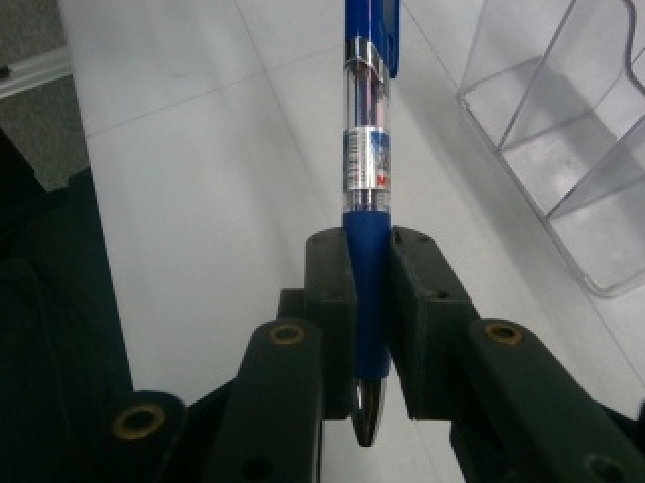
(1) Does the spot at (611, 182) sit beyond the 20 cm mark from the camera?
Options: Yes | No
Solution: No
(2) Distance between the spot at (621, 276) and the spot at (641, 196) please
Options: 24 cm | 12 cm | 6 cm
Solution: 6 cm
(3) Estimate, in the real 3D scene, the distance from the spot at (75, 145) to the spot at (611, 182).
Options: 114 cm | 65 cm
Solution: 114 cm
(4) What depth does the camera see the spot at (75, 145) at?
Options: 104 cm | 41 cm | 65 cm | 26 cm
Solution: 104 cm
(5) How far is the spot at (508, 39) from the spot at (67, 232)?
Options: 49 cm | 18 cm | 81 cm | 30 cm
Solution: 30 cm
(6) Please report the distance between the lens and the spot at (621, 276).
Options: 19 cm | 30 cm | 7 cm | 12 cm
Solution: 19 cm
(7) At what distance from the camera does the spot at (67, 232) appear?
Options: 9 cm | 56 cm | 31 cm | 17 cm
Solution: 31 cm
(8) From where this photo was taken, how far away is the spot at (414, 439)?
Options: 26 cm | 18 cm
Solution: 18 cm
